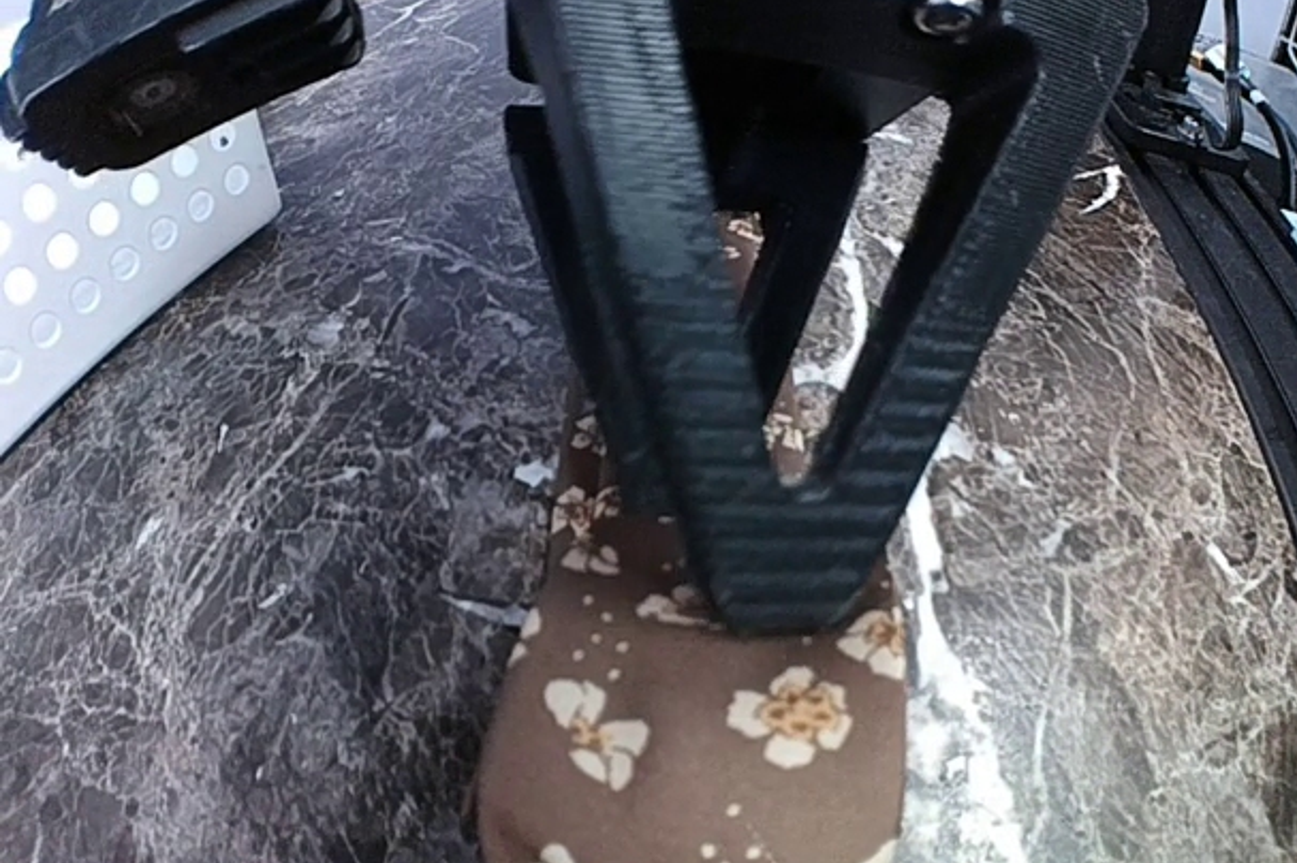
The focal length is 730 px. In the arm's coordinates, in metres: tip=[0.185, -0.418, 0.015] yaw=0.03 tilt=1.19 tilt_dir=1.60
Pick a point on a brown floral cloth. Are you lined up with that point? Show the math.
Brown floral cloth: at (680, 770)
Going straight down, the gripper lands at: (682, 799)
Gap right in the picture ≈ 0.000 m
Gap up in the picture ≈ -0.007 m, after correcting for the viewing angle (in raw pixels, the point is above the landing spot)
Picture right, in the arm's axes = (cos(yaw), sin(yaw)) = (cos(0.03), sin(0.03)) = (1.000, 0.030)
Picture up, in the arm's axes = (-sin(yaw), cos(yaw)) = (-0.030, 1.000)
Move = gap right * picture right + gap up * picture up = 0.000 * (1.000, 0.030) + (-0.007) * (-0.030, 1.000) = (0.000, -0.007) m
New position = tip + move = (0.185, -0.418) + (0.000, -0.007) = (0.185, -0.425) m
Length of the move = sqrt(0.000^2 + (-0.007)^2) = 0.007 m
Lined up (within 0.02 m)? 0.007 < 0.02, so yes
